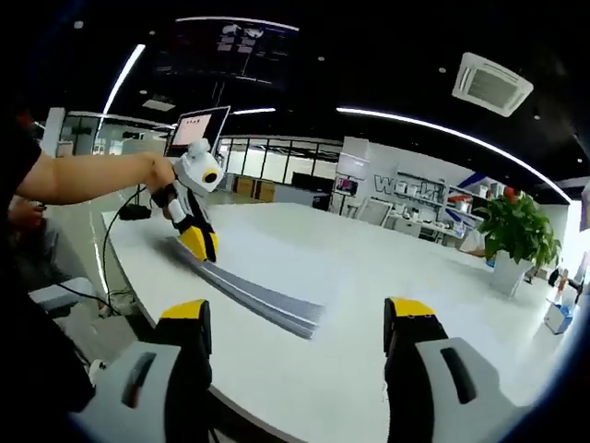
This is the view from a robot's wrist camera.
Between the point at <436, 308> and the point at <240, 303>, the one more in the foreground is the point at <240, 303>.
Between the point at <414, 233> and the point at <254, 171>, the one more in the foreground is the point at <414, 233>.
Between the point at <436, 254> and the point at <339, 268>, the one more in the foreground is the point at <339, 268>.
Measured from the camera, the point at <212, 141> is 24.0 inches away.
